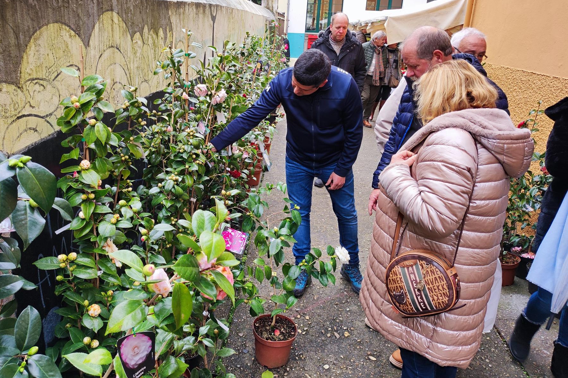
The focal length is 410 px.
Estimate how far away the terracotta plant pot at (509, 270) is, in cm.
335.9
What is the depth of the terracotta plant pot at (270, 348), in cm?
246.7
